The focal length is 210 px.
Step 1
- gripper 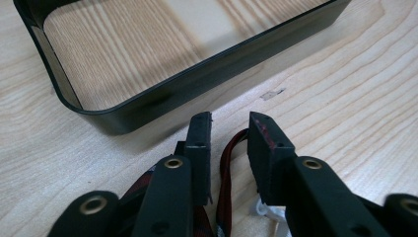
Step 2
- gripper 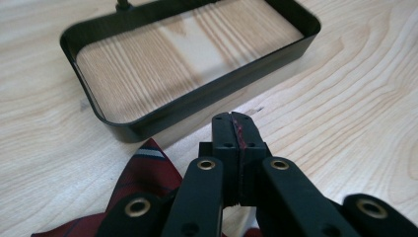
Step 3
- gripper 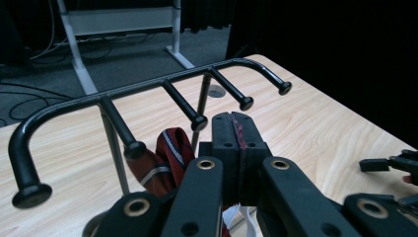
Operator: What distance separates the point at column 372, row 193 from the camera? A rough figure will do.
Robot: 35 cm
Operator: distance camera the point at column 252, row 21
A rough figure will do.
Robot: 125 cm
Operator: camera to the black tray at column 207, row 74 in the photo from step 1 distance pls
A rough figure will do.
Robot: 11 cm
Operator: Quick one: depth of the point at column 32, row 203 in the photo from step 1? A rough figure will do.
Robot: 10 cm
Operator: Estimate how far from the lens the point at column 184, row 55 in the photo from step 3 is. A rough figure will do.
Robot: 185 cm
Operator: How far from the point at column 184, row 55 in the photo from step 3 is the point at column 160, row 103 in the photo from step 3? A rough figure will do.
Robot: 152 cm
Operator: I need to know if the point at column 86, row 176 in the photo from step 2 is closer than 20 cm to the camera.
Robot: yes
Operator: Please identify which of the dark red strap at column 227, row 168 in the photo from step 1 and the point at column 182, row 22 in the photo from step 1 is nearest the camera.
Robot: the dark red strap at column 227, row 168 in the photo from step 1
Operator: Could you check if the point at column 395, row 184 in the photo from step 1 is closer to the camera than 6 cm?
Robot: no
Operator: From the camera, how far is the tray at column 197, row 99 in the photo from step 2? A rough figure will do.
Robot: 15 cm
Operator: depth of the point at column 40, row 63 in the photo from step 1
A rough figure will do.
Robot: 13 cm
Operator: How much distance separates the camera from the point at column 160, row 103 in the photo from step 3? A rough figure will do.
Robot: 43 cm
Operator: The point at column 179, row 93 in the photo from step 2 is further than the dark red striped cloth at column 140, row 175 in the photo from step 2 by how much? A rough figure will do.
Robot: 4 cm
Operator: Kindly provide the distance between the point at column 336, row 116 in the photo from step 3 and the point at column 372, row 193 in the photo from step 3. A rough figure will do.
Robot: 19 cm
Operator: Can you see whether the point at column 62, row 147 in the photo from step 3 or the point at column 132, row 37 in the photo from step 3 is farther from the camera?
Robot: the point at column 132, row 37 in the photo from step 3
